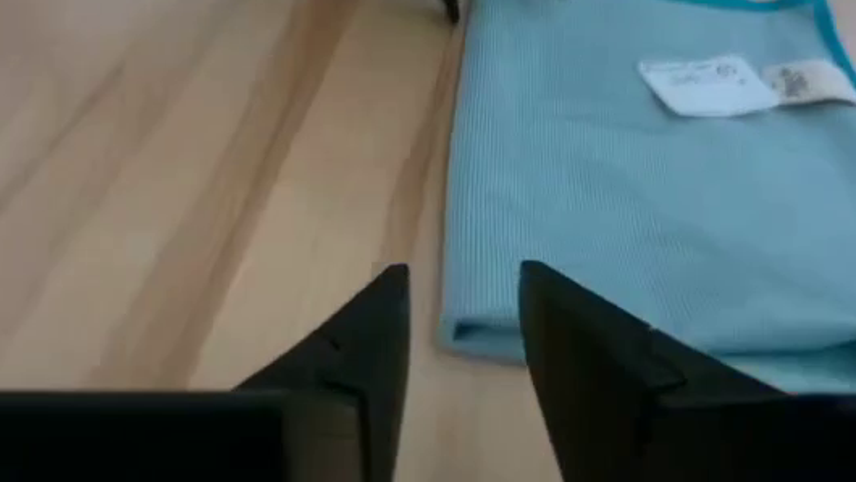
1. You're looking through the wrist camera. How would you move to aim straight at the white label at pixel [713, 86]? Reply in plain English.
In the wrist camera view, aligning the jaws with the white label at pixel [713, 86] takes a move of 12.1 centimetres to the right and 2.0 centimetres up.
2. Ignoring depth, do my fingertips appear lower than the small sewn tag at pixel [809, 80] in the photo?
Yes.
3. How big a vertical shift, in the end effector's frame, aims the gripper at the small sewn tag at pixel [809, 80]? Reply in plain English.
The up/down move of the end effector in its own frame that lines it up with the small sewn tag at pixel [809, 80] is 2.2 centimetres up.
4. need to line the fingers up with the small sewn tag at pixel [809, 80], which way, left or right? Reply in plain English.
From the hand's current position, the small sewn tag at pixel [809, 80] is to the right.
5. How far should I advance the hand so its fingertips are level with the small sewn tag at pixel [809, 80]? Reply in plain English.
The gripper's remaining advance to be level with the small sewn tag at pixel [809, 80] is 13.8 centimetres.
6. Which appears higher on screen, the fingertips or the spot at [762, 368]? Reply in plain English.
In the camera image, the fingertips appear higher than the spot at [762, 368].
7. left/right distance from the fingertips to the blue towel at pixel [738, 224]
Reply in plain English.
To line the gripper up with the blue towel, it needs to move 10.4 centimetres to the right.
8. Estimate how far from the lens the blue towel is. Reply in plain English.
As far as I can tell, the blue towel is 18.3 centimetres from the camera.
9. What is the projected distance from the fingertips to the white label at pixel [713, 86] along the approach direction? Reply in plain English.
To be level with the white label at pixel [713, 86], the gripper must still advance 13.5 centimetres.
